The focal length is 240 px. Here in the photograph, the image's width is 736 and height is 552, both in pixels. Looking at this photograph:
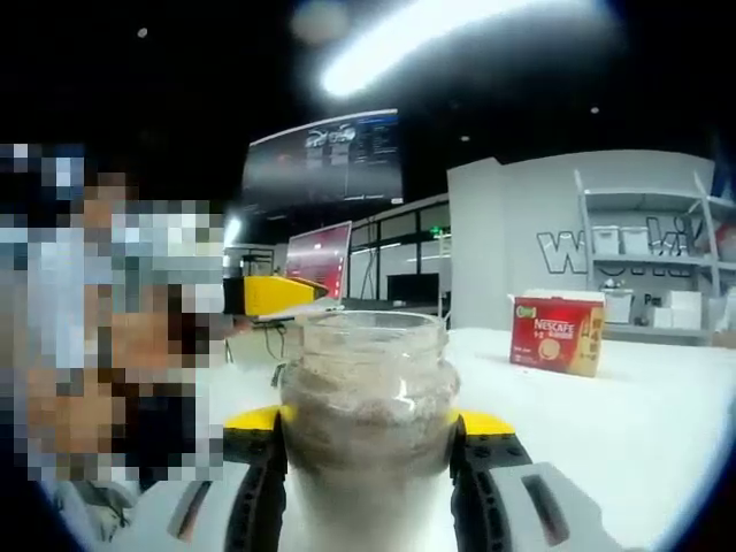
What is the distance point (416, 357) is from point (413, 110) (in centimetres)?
261.7

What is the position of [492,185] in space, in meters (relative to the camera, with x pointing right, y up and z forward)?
(1.438, 1.313, 2.370)

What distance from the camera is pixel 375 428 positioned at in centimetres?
6.4

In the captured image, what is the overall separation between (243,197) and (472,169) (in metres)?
2.784

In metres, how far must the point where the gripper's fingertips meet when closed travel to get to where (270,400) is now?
0.302

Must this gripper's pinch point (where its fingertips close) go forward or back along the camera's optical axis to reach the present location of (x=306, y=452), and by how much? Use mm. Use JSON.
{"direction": "back", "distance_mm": 58}

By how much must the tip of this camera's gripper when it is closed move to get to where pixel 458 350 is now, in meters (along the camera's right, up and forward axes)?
(0.267, -0.109, 0.592)

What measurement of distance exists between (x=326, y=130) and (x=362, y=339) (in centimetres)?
84.2

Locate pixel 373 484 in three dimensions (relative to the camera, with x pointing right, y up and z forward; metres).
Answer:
(0.001, -0.063, 0.065)

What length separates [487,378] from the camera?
1.484 ft

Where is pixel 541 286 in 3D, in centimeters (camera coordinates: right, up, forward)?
(189.5, 12.2, 221.6)

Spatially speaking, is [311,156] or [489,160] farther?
[489,160]

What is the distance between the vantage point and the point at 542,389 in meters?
0.354

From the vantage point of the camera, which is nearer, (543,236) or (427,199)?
(543,236)

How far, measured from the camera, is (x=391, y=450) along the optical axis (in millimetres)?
65

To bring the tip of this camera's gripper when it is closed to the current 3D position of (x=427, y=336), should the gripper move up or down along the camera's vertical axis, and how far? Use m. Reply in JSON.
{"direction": "up", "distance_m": 0.043}

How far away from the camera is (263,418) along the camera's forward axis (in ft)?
0.285

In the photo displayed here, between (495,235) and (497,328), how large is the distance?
104.0 cm

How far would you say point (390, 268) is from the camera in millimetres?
4578

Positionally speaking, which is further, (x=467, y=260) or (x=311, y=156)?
(x=467, y=260)

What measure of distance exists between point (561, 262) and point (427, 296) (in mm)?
1739

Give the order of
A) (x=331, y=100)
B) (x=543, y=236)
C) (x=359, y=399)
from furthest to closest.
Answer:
(x=543, y=236), (x=331, y=100), (x=359, y=399)

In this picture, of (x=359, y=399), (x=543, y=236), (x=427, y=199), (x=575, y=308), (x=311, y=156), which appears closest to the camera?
(x=359, y=399)

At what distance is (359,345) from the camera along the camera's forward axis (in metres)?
0.071

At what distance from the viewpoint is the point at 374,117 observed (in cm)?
62.8

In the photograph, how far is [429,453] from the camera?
72 mm

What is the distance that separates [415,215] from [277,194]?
3.747m
